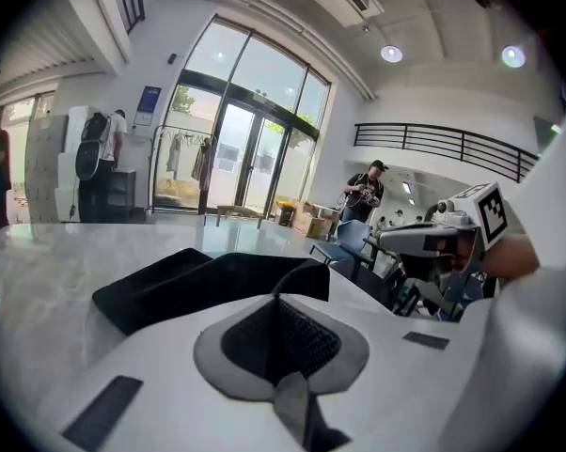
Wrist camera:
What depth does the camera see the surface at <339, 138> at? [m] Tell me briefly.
Approximately 3.5 m.
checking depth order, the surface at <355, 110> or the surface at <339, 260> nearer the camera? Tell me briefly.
the surface at <339, 260>
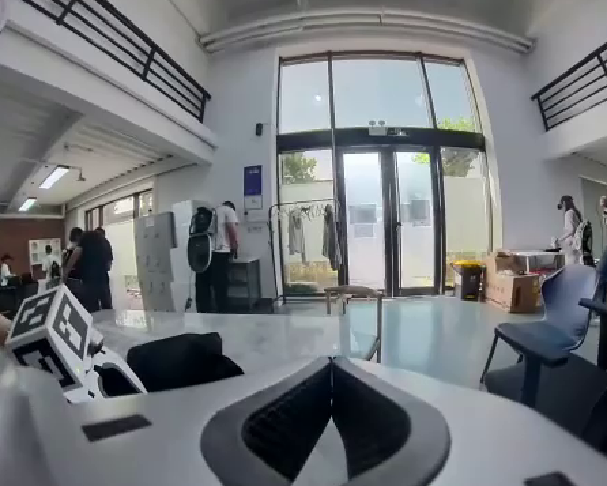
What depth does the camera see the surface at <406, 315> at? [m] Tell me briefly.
Approximately 2.3 m.
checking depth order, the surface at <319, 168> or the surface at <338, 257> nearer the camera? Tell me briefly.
the surface at <338, 257>
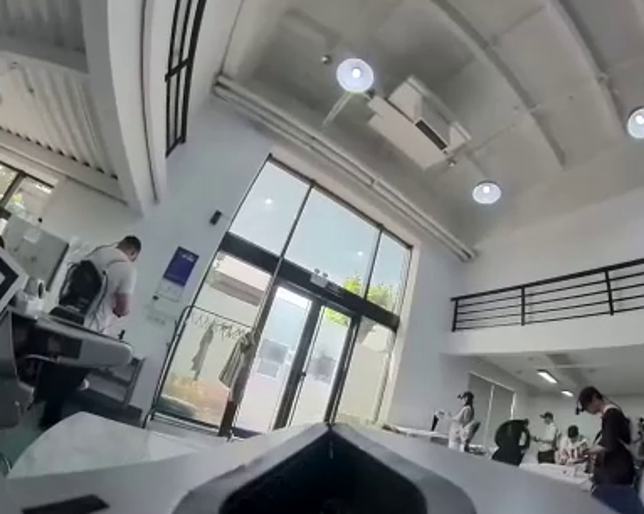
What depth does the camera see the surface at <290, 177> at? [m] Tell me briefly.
Approximately 4.4 m.
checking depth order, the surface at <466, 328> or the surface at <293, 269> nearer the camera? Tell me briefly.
the surface at <293, 269>
